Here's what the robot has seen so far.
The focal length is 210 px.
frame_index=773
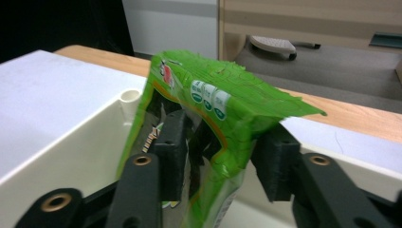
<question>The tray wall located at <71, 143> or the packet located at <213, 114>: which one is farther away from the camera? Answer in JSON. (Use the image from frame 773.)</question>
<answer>{"result": "tray wall"}</answer>
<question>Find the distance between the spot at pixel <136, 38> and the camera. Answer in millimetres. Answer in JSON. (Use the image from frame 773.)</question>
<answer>{"result_mm": 1545}</answer>
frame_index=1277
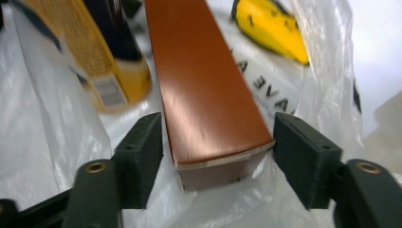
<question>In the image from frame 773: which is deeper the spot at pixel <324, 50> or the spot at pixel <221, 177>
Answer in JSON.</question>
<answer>{"result": "spot at pixel <324, 50>"}</answer>
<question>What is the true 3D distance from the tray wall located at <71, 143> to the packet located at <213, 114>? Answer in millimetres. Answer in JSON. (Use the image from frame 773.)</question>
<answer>{"result_mm": 112}</answer>
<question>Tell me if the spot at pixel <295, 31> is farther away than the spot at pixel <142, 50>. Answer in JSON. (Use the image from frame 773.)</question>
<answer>{"result": false}</answer>
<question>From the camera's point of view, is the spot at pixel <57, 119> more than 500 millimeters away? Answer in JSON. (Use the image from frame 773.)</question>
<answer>{"result": false}</answer>
